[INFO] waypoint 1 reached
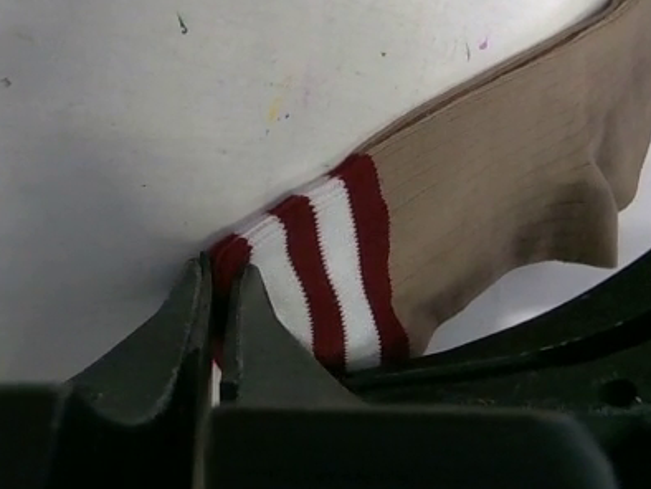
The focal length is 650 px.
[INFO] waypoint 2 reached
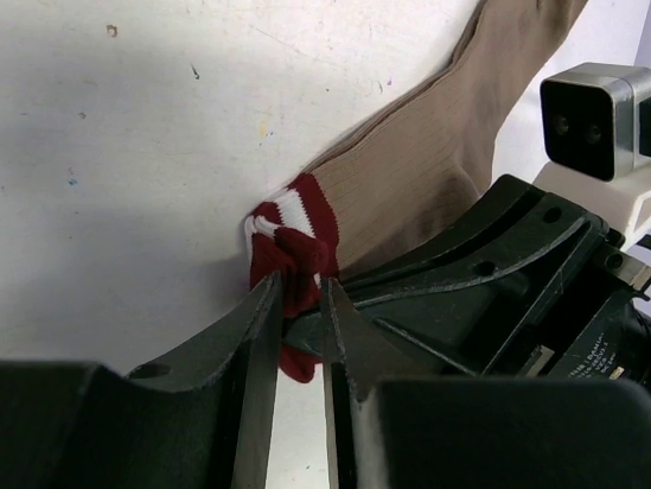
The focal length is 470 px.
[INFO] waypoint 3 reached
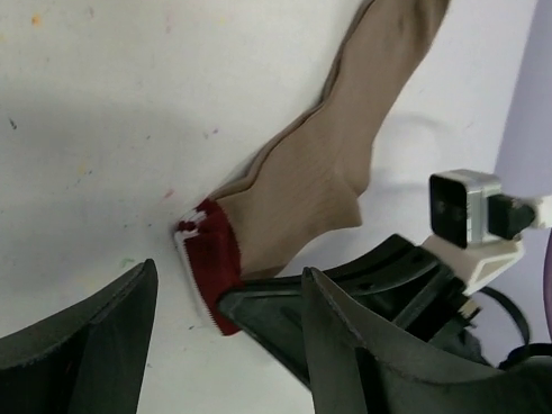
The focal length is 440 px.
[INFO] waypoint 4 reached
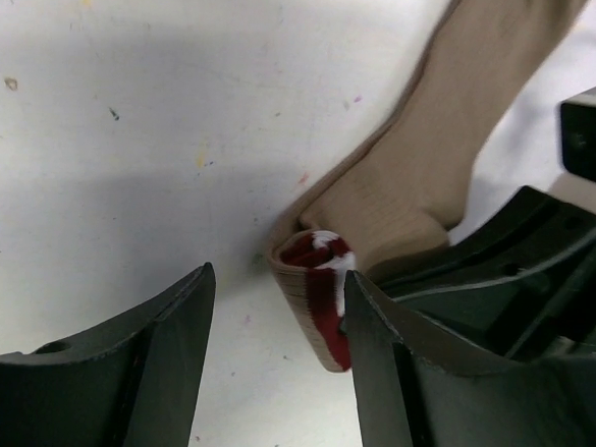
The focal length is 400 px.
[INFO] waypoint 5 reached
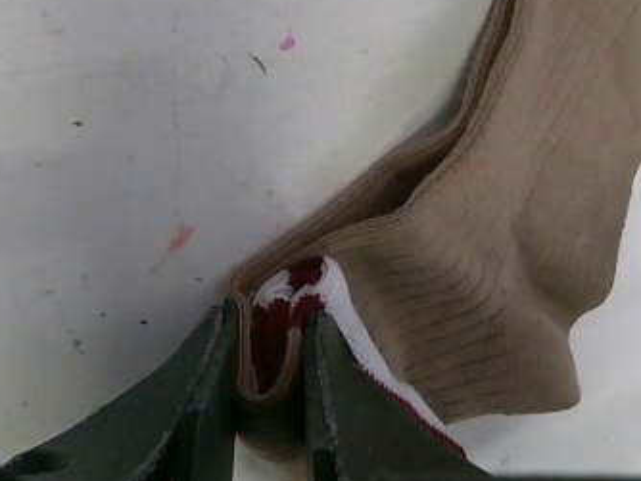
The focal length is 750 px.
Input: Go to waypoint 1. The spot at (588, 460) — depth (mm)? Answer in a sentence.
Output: Looking through the camera, the spot at (588, 460) is about 35 millimeters away.
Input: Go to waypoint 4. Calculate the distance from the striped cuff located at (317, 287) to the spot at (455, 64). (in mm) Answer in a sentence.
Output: Measured point to point, the striped cuff located at (317, 287) and the spot at (455, 64) are 132 millimeters apart.
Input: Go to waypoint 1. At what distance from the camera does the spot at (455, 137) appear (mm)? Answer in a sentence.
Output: Measured from the camera, the spot at (455, 137) is 192 millimeters away.
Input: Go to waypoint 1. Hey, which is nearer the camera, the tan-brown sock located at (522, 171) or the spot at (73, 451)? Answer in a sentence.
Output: Between the tan-brown sock located at (522, 171) and the spot at (73, 451), the one more in the foreground is the spot at (73, 451).
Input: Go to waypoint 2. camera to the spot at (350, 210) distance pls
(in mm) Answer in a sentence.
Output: The camera depth at the spot at (350, 210) is 201 millimeters.
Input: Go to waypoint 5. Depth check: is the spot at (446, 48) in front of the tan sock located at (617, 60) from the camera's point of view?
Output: Yes
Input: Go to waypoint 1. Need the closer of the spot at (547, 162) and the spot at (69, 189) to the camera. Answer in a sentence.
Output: Looking at the spot at (547, 162) and the spot at (69, 189), the camera sits closer to the spot at (69, 189).
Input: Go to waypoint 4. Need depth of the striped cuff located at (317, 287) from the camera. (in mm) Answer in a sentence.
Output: The striped cuff located at (317, 287) appears at a camera distance of 159 millimeters.
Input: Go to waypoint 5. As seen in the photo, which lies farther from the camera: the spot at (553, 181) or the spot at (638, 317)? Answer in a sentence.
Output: Of the spot at (553, 181) and the spot at (638, 317), the more distant from the viewpoint is the spot at (638, 317).
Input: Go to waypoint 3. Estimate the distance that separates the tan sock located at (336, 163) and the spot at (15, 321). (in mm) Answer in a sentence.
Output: Taking depth into account, the tan sock located at (336, 163) and the spot at (15, 321) are 215 millimeters apart.
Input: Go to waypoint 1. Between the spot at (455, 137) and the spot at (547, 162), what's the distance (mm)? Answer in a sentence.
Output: From the spot at (455, 137) to the spot at (547, 162) it is 56 millimeters.
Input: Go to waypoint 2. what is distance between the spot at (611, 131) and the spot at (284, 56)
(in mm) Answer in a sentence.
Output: A straight line from the spot at (611, 131) to the spot at (284, 56) would be 132 millimeters long.
